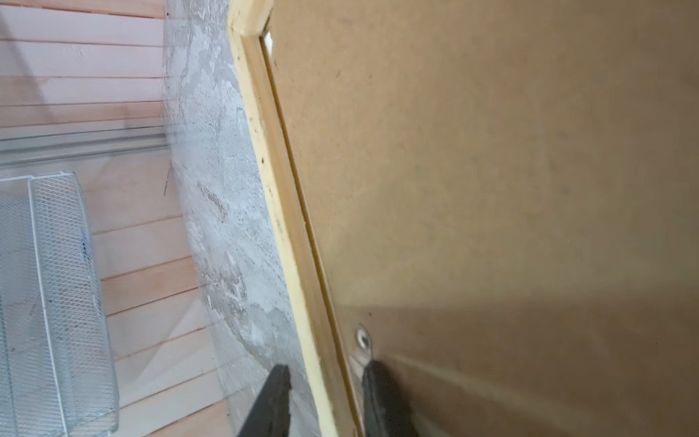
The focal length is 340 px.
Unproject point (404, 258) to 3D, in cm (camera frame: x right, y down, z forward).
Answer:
(1.2, 0.8, 8.0)

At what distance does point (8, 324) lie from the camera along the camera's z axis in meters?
0.45

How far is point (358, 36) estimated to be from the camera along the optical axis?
76mm

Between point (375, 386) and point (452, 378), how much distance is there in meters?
0.02

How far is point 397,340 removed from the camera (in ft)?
0.29

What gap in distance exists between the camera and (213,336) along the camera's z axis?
49.0cm

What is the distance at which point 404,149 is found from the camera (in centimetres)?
7.2

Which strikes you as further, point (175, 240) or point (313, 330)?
point (175, 240)

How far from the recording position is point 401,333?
0.288 feet

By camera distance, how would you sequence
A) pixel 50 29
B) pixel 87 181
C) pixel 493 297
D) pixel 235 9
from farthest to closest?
1. pixel 87 181
2. pixel 50 29
3. pixel 235 9
4. pixel 493 297

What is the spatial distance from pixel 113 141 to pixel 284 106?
58.6cm

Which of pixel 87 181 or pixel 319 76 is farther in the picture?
pixel 87 181

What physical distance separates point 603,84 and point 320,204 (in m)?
0.08

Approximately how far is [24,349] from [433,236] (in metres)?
0.63

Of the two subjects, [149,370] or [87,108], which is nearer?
[87,108]

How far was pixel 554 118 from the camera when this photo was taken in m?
0.05

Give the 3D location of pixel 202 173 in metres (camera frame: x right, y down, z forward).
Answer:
(-0.148, -0.043, 0.327)

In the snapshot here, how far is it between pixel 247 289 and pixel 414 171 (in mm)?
217

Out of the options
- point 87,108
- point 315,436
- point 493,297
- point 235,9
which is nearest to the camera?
point 493,297

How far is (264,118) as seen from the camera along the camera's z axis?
12.0 centimetres

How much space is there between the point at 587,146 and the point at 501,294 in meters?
0.03

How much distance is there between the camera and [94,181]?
1.798ft

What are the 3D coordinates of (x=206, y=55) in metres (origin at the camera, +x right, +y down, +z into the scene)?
(-0.103, -0.110, 0.228)
